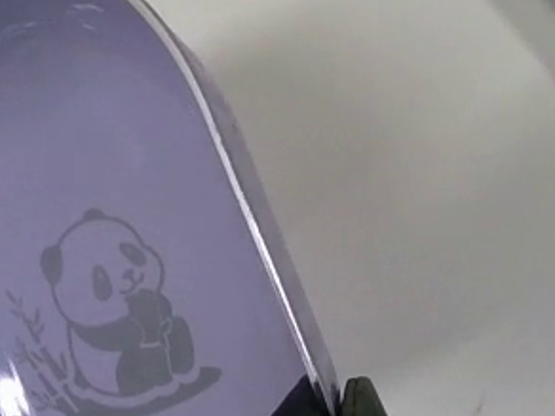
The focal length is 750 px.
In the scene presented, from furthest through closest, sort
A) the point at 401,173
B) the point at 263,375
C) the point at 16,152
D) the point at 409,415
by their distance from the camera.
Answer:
the point at 401,173 → the point at 409,415 → the point at 16,152 → the point at 263,375

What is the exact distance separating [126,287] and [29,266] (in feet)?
0.09

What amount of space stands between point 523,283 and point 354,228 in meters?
0.07

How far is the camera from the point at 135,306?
0.18 meters

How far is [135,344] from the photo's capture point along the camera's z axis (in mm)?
186

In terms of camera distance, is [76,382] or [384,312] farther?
[384,312]

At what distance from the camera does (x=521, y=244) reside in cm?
29.3

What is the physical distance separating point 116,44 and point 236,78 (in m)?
0.14

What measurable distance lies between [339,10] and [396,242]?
0.10 m

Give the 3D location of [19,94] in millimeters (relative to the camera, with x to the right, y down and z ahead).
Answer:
(-61, -26, 189)

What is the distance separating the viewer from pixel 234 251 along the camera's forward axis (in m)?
0.17

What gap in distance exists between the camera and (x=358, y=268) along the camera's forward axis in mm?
296

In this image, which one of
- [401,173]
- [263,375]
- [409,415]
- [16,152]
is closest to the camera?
[263,375]

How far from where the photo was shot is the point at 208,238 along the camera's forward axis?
17.8cm

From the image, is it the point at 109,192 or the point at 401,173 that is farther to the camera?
the point at 401,173

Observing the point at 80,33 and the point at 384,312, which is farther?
the point at 384,312

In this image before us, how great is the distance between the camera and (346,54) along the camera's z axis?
0.32m

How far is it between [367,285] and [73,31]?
0.16m

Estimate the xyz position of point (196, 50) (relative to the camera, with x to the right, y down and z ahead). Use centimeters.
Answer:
(-3.2, -6.4, 32.1)

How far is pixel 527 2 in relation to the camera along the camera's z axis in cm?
32.1

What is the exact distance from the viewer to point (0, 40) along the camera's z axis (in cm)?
18.1

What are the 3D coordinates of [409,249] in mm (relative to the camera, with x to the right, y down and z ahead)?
(53, 17, 296)

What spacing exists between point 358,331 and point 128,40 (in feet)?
0.52
